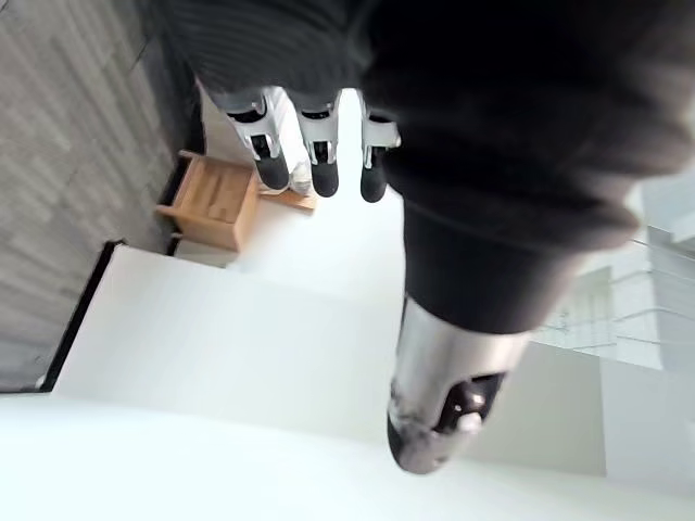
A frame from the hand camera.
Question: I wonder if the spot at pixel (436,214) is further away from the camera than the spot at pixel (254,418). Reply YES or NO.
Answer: NO

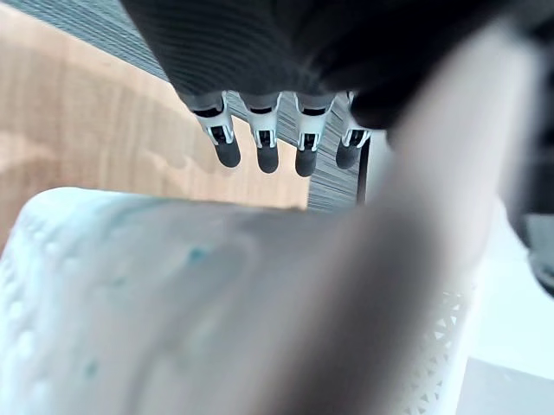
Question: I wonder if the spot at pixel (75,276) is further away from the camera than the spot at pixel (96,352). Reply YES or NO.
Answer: YES

